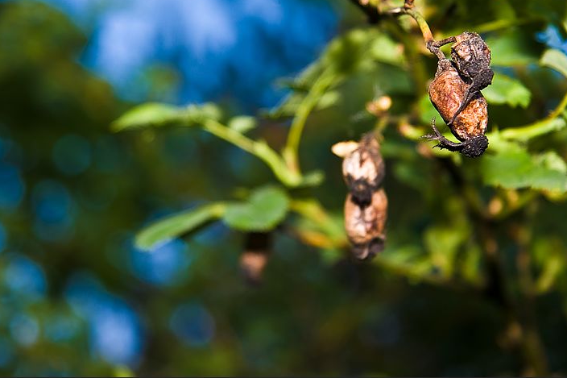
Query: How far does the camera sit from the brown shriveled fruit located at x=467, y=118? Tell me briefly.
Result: About 194 mm.
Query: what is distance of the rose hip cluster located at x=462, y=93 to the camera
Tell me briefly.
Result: Around 193 mm.
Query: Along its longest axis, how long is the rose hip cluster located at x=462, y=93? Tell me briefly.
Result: 21 mm or so.
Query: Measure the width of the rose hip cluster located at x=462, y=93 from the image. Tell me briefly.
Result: That'd be about 11 mm.
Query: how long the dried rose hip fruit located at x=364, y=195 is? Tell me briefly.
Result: I make the dried rose hip fruit located at x=364, y=195 about 26 mm.
